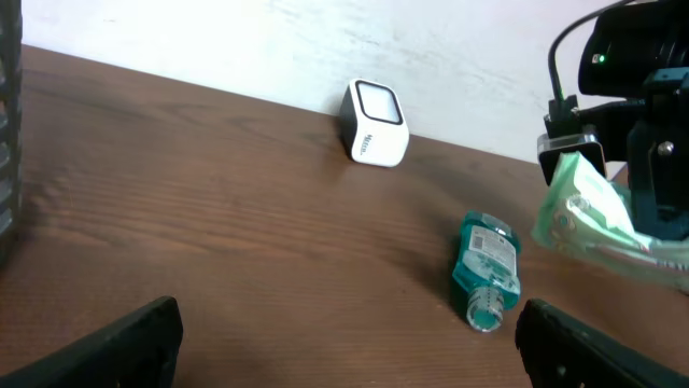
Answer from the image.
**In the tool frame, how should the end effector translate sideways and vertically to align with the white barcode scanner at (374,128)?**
3.7 centimetres right, 6.1 centimetres down

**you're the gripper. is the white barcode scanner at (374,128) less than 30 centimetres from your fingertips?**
No

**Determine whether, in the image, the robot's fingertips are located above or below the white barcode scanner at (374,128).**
Below

